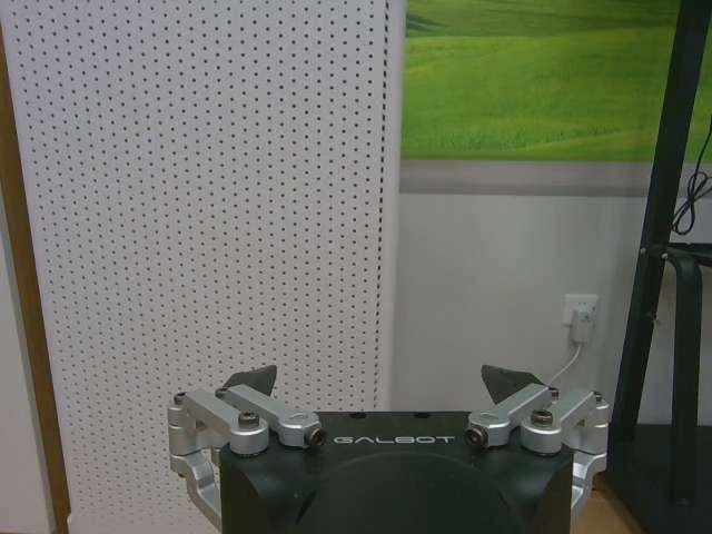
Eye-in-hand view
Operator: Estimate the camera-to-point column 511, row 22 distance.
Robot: 1027 millimeters
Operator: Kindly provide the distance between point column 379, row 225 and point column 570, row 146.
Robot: 718 millimeters
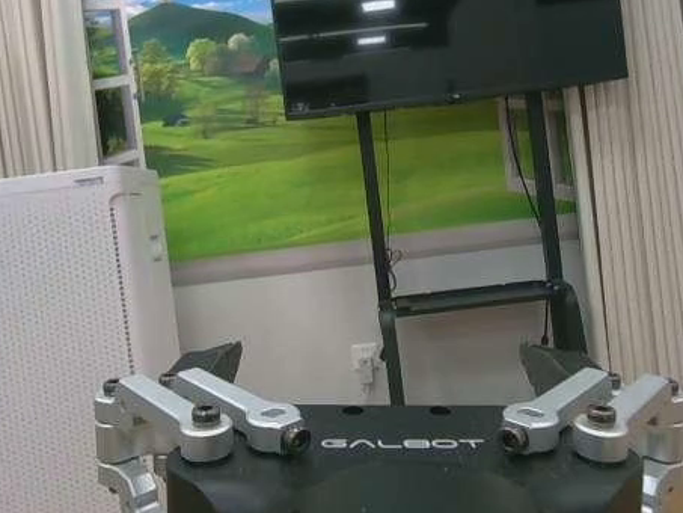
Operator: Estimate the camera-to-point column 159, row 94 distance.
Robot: 1939 millimeters
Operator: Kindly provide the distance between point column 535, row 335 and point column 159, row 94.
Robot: 1471 millimeters
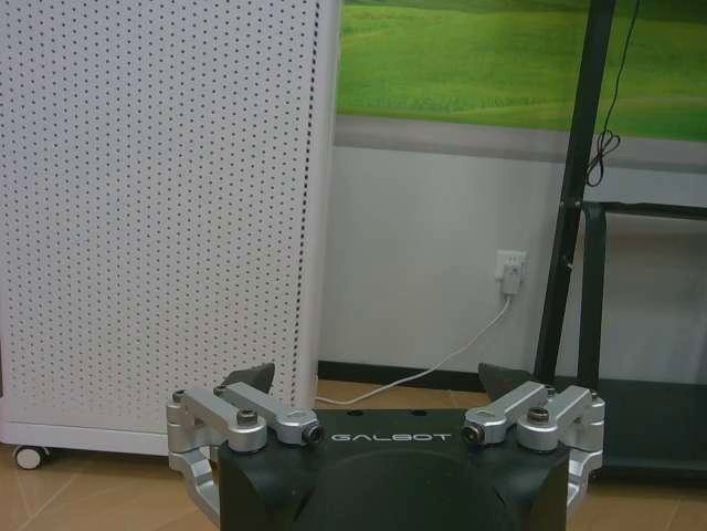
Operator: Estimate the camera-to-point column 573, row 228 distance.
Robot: 1105 millimeters
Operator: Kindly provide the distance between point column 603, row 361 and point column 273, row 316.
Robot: 1068 millimeters
